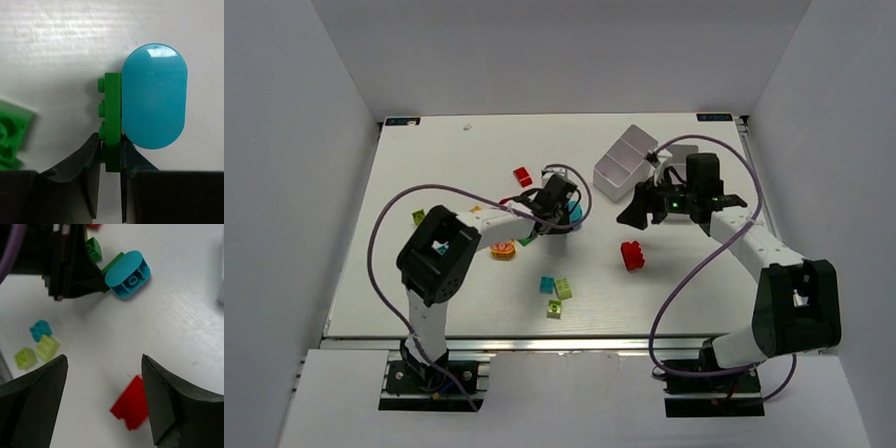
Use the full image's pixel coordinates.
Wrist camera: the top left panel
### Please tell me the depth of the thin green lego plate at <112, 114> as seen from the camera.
12.0 centimetres from the camera.

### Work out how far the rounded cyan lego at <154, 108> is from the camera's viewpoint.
Maybe 11.6 centimetres.

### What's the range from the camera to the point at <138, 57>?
11.1 centimetres from the camera.

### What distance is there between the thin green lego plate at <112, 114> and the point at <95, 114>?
It comes to 3.9 centimetres.

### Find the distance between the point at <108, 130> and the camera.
Maybe 12.2 centimetres.

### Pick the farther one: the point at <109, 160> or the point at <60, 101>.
I'd go with the point at <60, 101>.

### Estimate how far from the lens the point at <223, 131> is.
18.3 centimetres, roughly.

